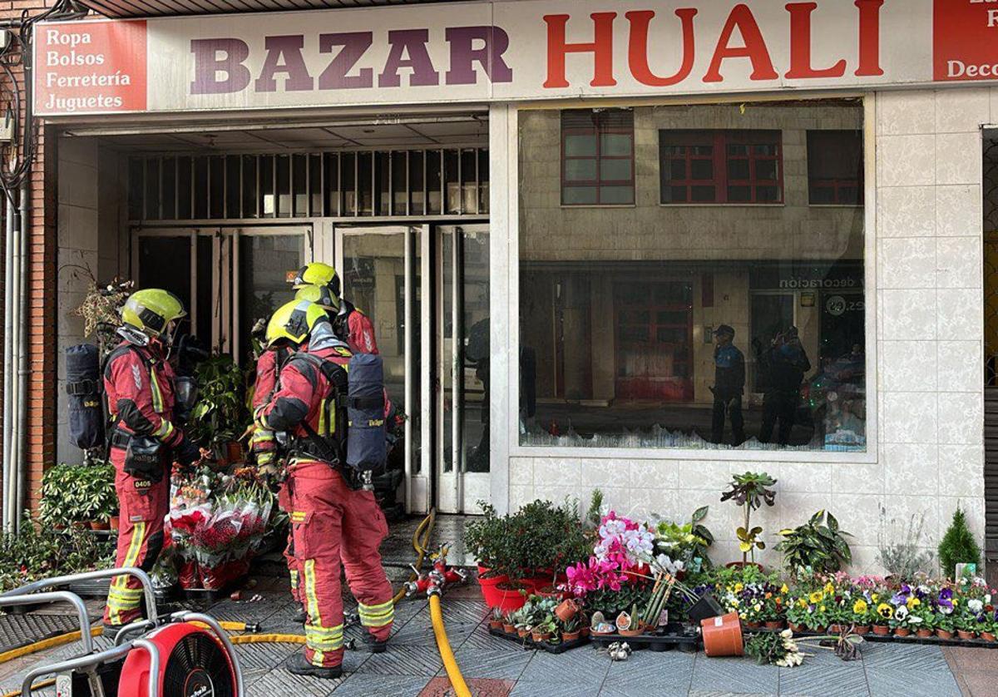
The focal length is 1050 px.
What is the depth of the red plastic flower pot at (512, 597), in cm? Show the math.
Opposite edges: (496, 592), (533, 592)
Real span ≈ 25.5 cm
Span in the image = 533 − 496 = 37 px
Distance = focal length × real span ÷ span in the image = 1050 × 25.5 ÷ 37 = 723.6 cm
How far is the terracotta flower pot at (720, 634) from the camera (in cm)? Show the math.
Opposite edges: (725, 613), (725, 657)
Real span ≈ 26.6 cm
Span in the image = 657 − 613 = 44 px
Distance = focal length × real span ÷ span in the image = 1050 × 26.6 ÷ 44 = 634.8 cm
